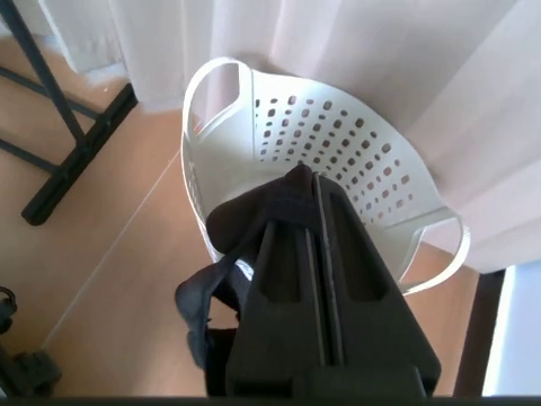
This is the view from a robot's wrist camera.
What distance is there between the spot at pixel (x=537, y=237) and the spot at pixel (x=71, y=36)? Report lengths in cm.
107.4
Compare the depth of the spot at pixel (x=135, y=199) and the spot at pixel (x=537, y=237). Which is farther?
spot at pixel (x=135, y=199)
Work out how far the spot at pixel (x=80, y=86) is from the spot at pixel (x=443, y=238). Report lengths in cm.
97.9
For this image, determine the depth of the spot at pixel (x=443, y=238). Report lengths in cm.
86.9
